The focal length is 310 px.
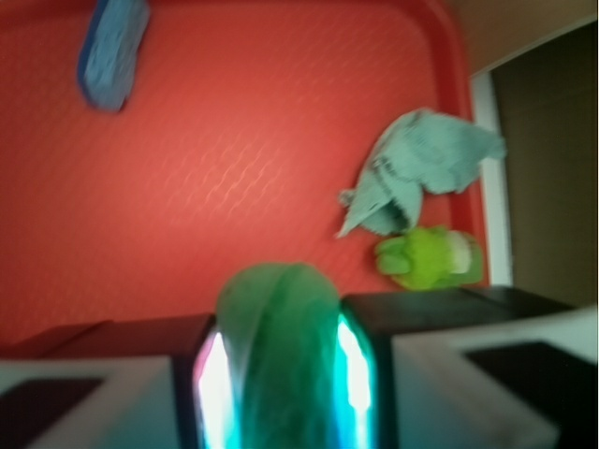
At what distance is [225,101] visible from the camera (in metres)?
0.186

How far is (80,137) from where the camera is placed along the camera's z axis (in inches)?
6.71

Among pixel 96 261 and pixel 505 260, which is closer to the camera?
pixel 96 261

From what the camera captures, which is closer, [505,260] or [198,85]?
[198,85]

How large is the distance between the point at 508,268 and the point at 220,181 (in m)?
0.235

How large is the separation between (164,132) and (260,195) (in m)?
0.068

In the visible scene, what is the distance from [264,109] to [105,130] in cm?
9.5

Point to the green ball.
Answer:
(278, 323)

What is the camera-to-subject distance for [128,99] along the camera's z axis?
17.5 cm

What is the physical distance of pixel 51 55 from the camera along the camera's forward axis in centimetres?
16.4

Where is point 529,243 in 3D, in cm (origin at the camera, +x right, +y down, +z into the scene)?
(18.6, 1.1, 22.2)

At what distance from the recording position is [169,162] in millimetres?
182

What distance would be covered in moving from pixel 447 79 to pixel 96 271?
0.257m

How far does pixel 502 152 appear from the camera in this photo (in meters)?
0.195

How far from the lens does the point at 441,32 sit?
0.198 metres

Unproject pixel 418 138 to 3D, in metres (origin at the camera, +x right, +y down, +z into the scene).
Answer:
(0.083, -0.056, 0.189)

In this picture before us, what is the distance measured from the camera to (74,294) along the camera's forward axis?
17.3cm
